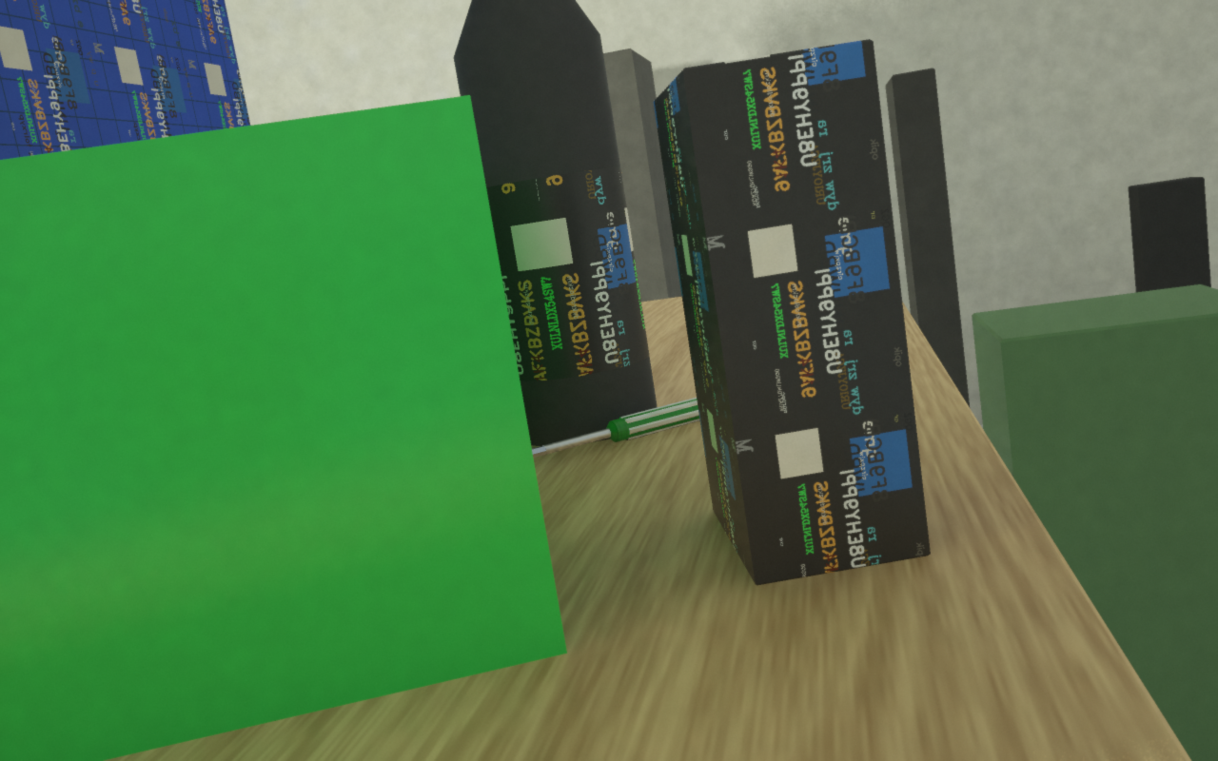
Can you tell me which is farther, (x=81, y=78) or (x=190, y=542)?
(x=81, y=78)

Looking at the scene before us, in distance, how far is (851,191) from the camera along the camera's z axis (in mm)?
335

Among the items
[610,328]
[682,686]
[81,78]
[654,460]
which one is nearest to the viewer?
[682,686]

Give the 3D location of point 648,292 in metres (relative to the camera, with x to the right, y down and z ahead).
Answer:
(0.120, -0.268, 3.186)

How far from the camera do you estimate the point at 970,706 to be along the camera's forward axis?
0.26 meters

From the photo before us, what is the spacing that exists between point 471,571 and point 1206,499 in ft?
4.75

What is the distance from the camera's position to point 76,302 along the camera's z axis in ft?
0.93

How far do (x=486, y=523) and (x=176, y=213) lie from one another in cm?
12.4

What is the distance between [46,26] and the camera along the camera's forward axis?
3.671 ft

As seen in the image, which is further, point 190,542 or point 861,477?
point 861,477

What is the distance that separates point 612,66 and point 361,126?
291.6 centimetres

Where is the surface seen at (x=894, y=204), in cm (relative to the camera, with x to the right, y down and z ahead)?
(104.1, -63.9, 380.5)

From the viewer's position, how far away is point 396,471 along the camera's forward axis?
12.06 inches

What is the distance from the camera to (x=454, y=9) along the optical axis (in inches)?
148.61

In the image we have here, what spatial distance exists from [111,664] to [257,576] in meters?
0.05

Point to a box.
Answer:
(795, 309)

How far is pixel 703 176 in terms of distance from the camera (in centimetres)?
33.1

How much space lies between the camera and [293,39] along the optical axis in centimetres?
382.5
